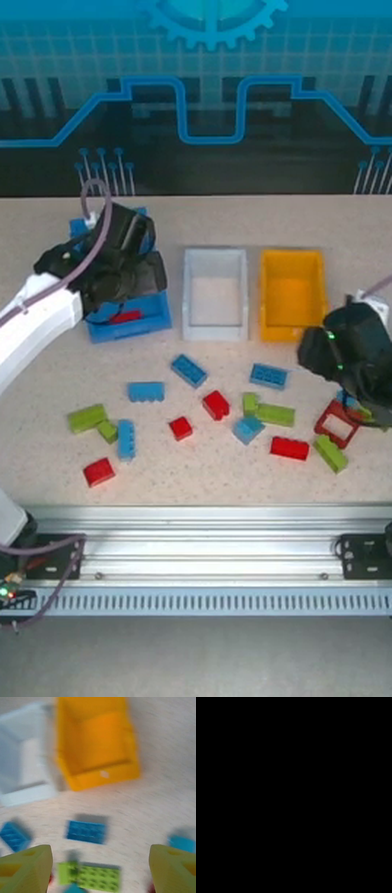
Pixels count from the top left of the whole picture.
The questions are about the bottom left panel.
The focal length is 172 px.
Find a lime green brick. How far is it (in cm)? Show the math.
Position in the image: (90, 875)
Edges: (78, 876), (118, 881)
Size in the image = √((118 − 78)² + (881 − 876)²) = 40 px
True size ≈ 6.4 cm
Depth = focal length × true size / size in the image = 172 × 6.4 / 40 = 27.5 cm
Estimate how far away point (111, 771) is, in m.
0.270
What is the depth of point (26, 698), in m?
0.462
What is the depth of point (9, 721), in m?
0.346
